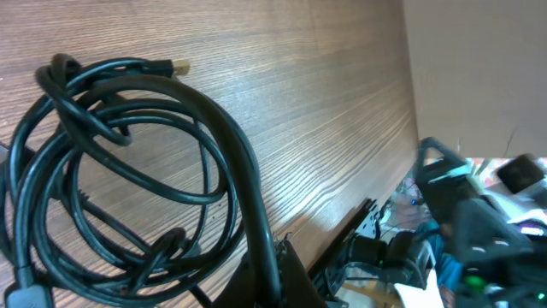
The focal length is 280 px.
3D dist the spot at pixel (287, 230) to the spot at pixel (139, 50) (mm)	327
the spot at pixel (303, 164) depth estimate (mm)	476
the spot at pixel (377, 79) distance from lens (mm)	671
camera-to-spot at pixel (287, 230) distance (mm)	451
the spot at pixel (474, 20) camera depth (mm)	686
